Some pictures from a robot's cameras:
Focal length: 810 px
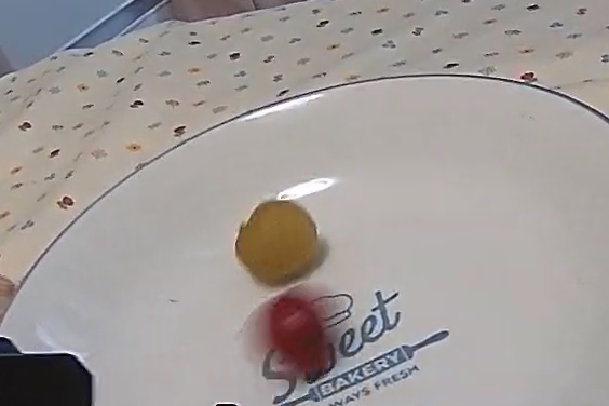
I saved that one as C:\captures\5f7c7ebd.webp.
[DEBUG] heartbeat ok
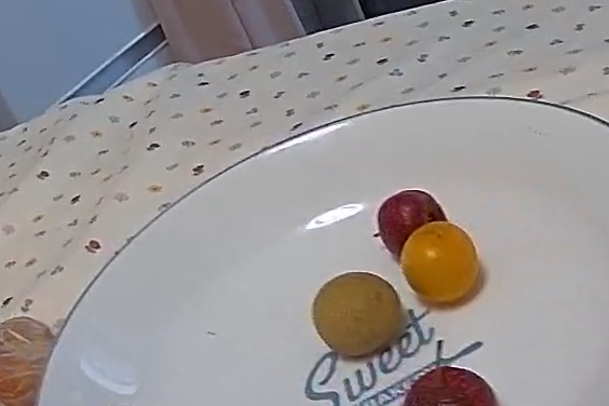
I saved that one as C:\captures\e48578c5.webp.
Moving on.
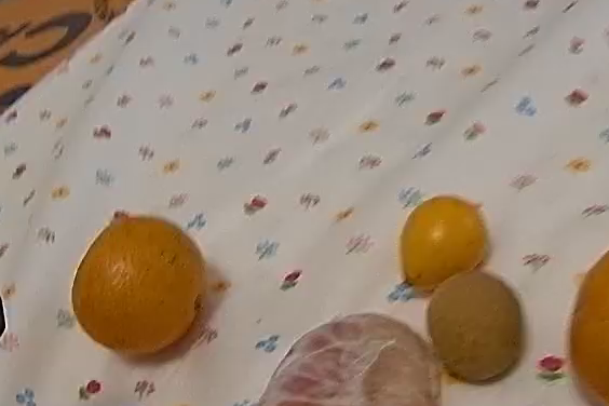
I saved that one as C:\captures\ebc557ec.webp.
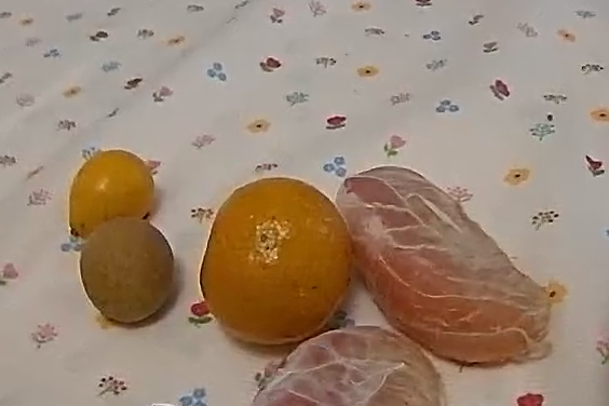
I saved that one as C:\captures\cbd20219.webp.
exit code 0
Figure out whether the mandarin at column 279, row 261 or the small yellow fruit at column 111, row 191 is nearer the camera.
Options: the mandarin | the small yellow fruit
the mandarin
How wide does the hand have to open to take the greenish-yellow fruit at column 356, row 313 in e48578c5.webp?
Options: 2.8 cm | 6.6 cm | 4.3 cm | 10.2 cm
2.8 cm
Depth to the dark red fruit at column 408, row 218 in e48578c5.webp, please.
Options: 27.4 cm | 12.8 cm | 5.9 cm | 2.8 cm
27.4 cm
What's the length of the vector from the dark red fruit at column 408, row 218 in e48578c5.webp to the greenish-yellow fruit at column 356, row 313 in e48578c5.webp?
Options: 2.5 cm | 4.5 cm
4.5 cm
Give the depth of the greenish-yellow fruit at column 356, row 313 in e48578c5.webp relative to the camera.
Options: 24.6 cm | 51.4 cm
24.6 cm
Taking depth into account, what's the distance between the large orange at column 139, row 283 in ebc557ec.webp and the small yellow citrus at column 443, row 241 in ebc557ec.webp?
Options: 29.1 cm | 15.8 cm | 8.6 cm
8.6 cm
